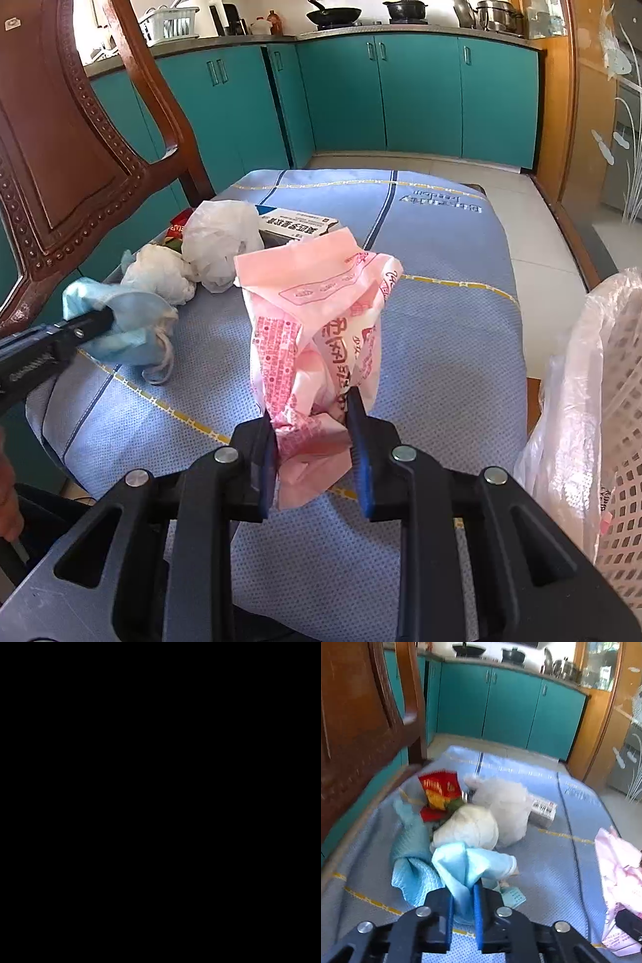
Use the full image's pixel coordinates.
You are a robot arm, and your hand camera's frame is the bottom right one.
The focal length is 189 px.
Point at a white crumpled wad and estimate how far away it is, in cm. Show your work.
Position in the image: (470, 828)
Opposite edges: (438, 828), (498, 826)
Apparent span = √((498 − 438)² + (828 − 826)²) = 60 px
Real span ≈ 5.4 cm
Depth = focal length × real span ÷ apparent span = 189 × 5.4 ÷ 60 = 17.0 cm
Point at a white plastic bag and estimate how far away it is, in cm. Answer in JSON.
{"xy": [507, 805], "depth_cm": 18.9}
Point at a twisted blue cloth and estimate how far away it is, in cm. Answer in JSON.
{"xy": [412, 858], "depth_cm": 17.3}
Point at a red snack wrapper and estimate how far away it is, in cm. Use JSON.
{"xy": [439, 791], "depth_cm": 25.1}
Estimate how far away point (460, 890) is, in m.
0.097
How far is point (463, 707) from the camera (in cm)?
141.8
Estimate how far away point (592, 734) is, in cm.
109.1
